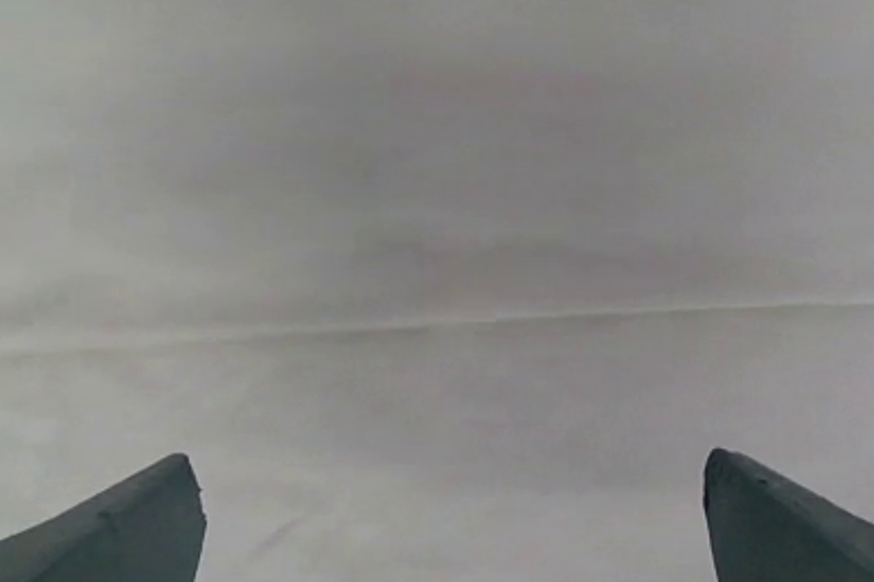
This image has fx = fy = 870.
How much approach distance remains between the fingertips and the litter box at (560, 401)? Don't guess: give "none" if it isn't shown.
none
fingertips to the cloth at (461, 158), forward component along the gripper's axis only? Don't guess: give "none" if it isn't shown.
4.0 inches
